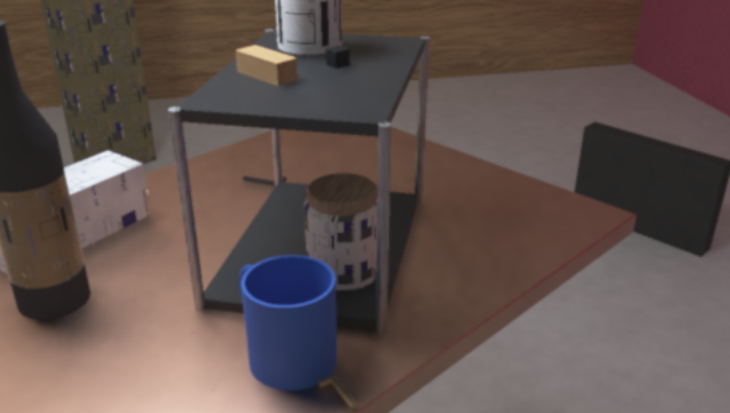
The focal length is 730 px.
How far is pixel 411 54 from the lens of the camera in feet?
2.721

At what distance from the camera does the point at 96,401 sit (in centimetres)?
65.3

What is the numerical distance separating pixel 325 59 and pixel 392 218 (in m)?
0.229

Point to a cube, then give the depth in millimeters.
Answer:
[337, 56], 776 millimeters

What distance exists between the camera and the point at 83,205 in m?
0.870

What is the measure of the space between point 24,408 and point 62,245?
168 millimetres

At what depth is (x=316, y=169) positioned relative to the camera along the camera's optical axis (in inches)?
42.91

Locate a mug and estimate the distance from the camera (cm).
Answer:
[290,332], 63.6 cm

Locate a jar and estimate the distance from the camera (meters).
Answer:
[308,6], 0.783 meters

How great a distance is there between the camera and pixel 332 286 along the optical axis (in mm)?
651

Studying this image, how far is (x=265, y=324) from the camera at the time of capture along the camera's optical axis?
2.088 ft

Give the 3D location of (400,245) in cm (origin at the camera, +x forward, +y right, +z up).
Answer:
(87.2, 4.2, -4.6)

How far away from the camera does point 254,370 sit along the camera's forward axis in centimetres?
67.7

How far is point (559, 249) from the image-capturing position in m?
0.888

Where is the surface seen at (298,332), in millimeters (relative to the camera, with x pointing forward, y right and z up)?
(638, -58, -110)
